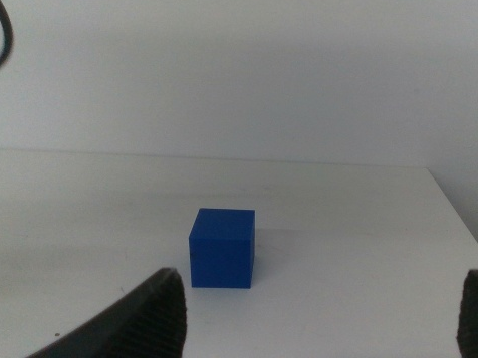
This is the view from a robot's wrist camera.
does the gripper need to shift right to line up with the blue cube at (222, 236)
No.
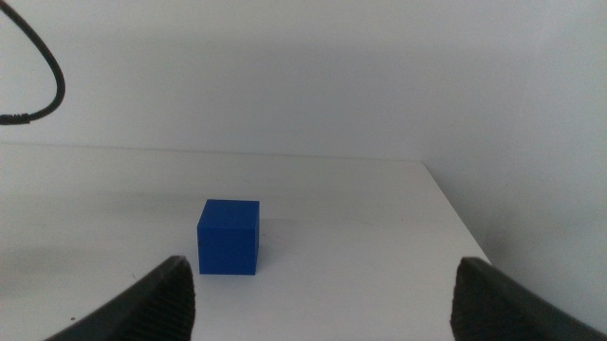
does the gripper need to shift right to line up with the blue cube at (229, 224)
No.
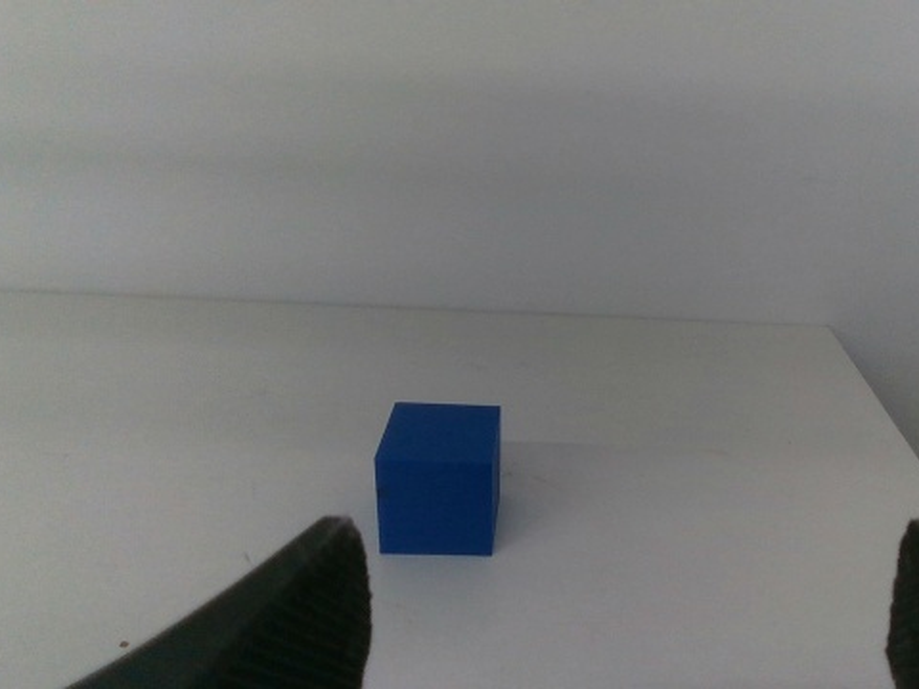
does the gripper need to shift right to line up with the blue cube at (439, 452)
No.
